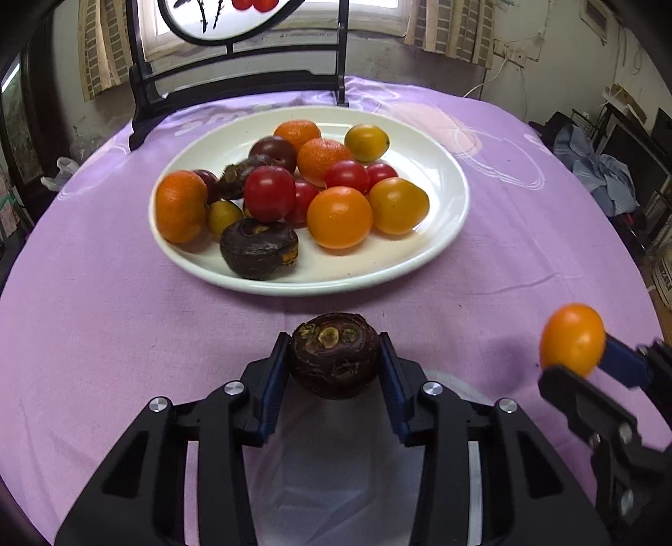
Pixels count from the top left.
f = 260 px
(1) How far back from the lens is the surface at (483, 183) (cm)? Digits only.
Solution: 23.4
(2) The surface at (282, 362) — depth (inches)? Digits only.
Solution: 3.9
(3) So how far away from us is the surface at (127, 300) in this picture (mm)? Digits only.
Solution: 141
